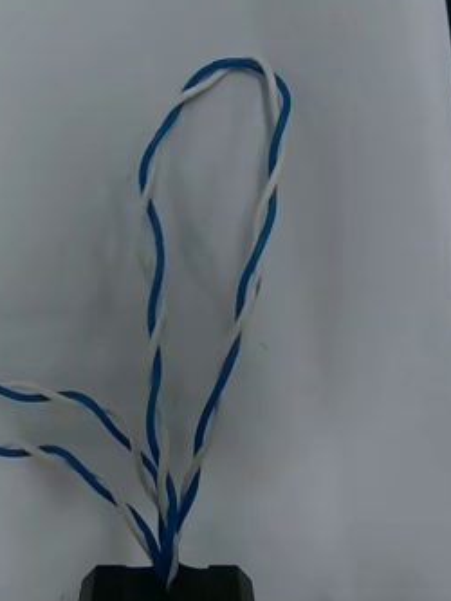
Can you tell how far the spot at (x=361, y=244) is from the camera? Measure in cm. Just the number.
10.6
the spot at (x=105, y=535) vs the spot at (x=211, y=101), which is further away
spot at (x=105, y=535)
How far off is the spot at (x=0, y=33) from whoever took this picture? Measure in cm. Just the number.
9.3
